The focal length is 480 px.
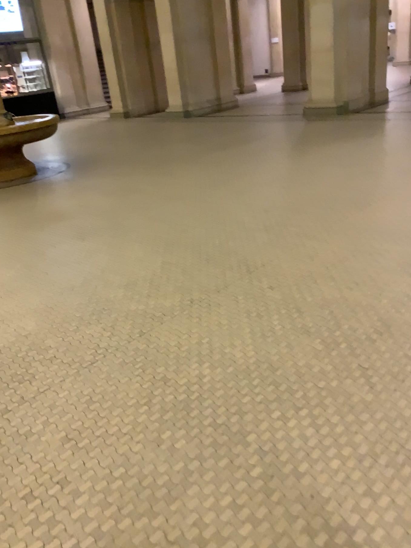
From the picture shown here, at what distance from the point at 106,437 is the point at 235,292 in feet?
4.32

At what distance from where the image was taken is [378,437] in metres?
1.76

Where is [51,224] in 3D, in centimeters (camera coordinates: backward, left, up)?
(-481, 155, 50)

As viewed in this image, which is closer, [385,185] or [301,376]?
[301,376]

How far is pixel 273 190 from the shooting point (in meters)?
4.96

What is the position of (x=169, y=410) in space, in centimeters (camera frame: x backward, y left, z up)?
(-203, 15, -58)

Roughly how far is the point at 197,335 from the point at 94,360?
0.55 metres

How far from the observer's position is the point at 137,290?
316 centimetres

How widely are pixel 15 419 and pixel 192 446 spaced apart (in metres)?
0.83

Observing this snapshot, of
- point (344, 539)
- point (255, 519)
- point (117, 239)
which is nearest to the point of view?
point (344, 539)

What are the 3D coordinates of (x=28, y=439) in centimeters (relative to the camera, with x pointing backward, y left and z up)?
(-196, 73, -68)

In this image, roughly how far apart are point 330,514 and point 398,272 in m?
1.83

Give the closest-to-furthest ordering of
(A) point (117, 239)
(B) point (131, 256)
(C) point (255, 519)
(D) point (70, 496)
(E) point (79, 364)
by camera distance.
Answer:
1. (C) point (255, 519)
2. (D) point (70, 496)
3. (E) point (79, 364)
4. (B) point (131, 256)
5. (A) point (117, 239)

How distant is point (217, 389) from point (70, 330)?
3.50 ft

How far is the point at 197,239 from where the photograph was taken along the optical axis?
3.92m

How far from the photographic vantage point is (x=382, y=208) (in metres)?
4.11

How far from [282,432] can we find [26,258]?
290 centimetres

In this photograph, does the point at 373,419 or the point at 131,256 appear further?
the point at 131,256

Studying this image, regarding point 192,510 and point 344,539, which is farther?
point 192,510

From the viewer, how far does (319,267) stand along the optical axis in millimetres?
3166

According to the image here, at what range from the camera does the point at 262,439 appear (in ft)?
5.98

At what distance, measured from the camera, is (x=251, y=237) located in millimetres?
3823

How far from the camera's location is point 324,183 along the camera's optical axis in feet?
16.4
